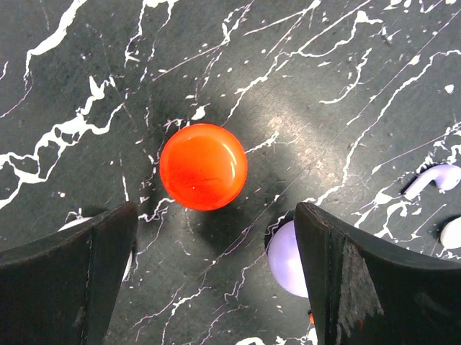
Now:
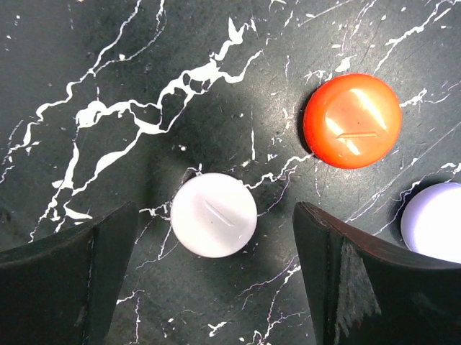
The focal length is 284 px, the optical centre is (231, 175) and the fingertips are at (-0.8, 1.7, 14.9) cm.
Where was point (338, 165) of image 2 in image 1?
[193, 208]
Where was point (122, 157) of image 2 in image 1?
[7, 205]
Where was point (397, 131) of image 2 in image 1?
[243, 174]
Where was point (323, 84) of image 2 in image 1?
[177, 133]
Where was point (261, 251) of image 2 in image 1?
[146, 286]
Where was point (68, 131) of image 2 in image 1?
out of view
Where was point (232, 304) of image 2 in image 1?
[126, 337]
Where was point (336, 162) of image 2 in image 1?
[189, 205]
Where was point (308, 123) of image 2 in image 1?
[163, 171]
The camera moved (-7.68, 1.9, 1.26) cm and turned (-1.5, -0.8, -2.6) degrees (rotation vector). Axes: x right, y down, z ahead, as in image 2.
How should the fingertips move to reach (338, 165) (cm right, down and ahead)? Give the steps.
Match in image 1: (193, 208)
Lens distortion: small
Without the rotation = (193, 208) rotated by (1.5, 0.8, 2.6) degrees = (196, 199)
Parallax in x = 196 - 338 = -142 px
Pixels from centre = 196 - 231 = -35 px
Depth = (focal length * move right - pixels from centre * move ahead) / parallax = (284 * (-7.68) - (-35) * 1.26) / (-142) = (-2181.12 - (-44.1)) / (-142) = -2137.02 / (-142) = 15.0 cm
Right of the camera = (x - centre x) * depth / focal length = (338 - 231) * 15.0 / 284 = 5.7 cm
Down from the camera = (y - centre y) * depth / focal length = (165 - 175) * 15.0 / 284 = -0.5 cm
Offset = (right, down, depth) - fingertips = (5.7, -0.5, 15.0) - (-0.8, 1.7, 14.9) = (6.5, -2.2, 0.1) cm
Between the fingers? no
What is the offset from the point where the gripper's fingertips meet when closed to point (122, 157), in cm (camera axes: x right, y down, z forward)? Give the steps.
Match in image 1: (7, 205)
Lens distortion: small
Without the rotation = (7, 205) rotated by (1.5, 0.8, 2.6) degrees = (13, 187)
Parallax in x = 13 - 122 = -109 px
Pixels from centre = 13 - 231 = -218 px
Depth = (focal length * move right - pixels from centre * move ahead) / parallax = (284 * (-7.68) - (-218) * 1.26) / (-109) = (-2181.12 - (-274.68)) / (-109) = -1906.44 / (-109) = 17.5 cm
Right of the camera = (x - centre x) * depth / focal length = (122 - 231) * 17.5 / 284 = -6.7 cm
Down from the camera = (y - centre y) * depth / focal length = (157 - 175) * 17.5 / 284 = -1.1 cm
Offset = (right, down, depth) - fingertips = (-6.7, -1.1, 17.5) - (-0.8, 1.7, 14.9) = (-5.9, -2.8, 2.6) cm
Between the fingers? no
